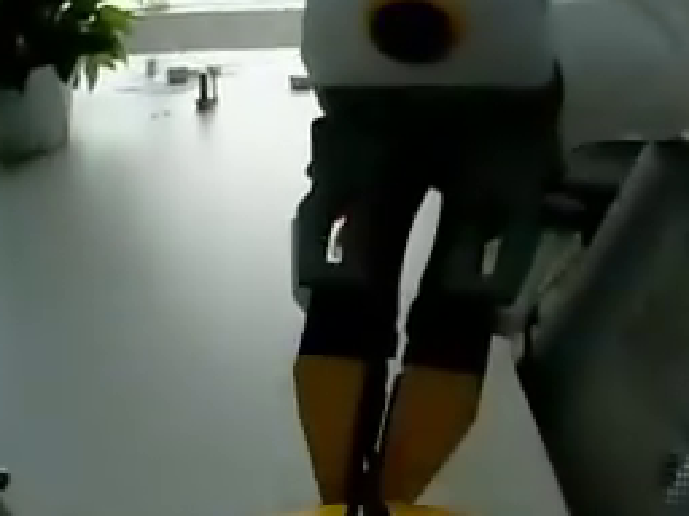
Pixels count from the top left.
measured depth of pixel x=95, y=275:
42 centimeters
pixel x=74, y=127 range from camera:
87 centimeters
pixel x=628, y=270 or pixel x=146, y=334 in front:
pixel x=628, y=270
